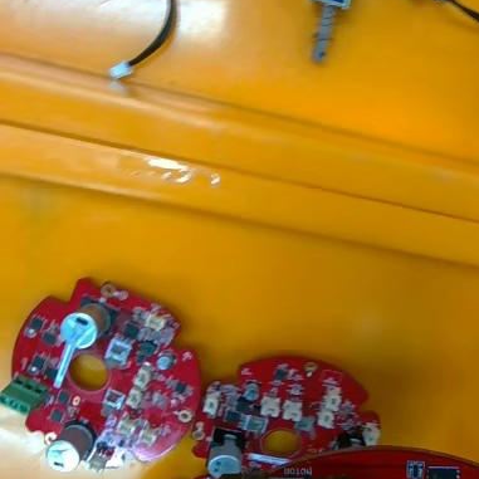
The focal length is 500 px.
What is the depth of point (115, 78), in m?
0.204
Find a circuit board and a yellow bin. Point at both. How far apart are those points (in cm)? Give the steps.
Circuit board: pixel (147, 396), depth ≈ 23.5 cm
Yellow bin: pixel (434, 211), depth ≈ 16.7 cm
Difference in the image plane ≈ 14.2 cm
Depth difference = 23.5 - 16.7 = 6.8 cm
Straight-line distance = √(difference in the image plane² + depth difference²) = √(14.2² + 6.8²) = 15.7 cm
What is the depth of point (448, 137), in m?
0.225
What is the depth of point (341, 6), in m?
0.194
